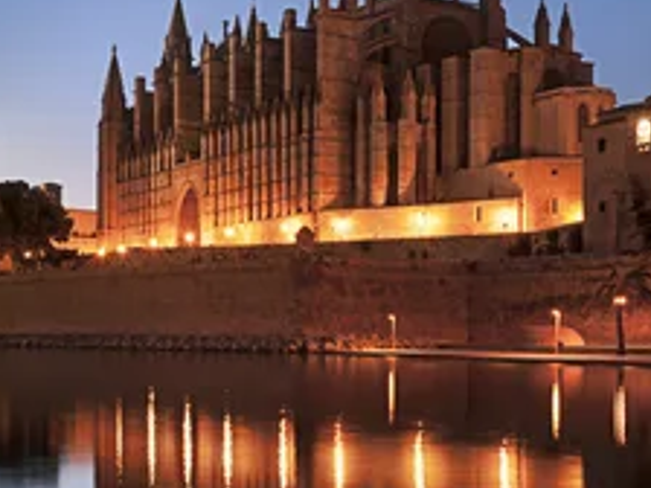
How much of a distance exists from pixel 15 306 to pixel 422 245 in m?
26.5

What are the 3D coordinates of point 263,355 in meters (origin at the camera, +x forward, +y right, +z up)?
(54.02, -2.67, -4.75)

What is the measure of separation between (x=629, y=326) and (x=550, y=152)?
18.9m

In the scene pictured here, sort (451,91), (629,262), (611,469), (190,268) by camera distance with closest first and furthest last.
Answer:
1. (611,469)
2. (629,262)
3. (190,268)
4. (451,91)

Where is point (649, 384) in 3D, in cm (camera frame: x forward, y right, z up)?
(3154, 767, -339)

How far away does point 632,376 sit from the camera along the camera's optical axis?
117 feet

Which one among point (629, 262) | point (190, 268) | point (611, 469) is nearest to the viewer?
point (611, 469)

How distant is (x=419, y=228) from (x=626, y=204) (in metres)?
17.1

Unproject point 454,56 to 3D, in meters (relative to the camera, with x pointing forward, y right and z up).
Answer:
(79.52, 7.70, 11.33)

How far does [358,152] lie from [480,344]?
78.0ft

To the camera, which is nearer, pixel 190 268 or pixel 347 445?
pixel 347 445

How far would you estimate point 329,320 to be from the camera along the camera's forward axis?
58.1 meters

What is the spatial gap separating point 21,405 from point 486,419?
8980 mm

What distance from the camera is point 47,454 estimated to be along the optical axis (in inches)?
610

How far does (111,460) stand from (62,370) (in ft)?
85.0

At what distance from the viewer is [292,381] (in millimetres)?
33423

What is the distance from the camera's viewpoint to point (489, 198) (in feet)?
229

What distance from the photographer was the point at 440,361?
46556mm

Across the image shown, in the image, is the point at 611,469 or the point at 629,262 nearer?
the point at 611,469

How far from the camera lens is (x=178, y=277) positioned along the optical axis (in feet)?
214

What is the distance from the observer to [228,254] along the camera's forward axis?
67701 mm

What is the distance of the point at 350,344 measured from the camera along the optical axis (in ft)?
187
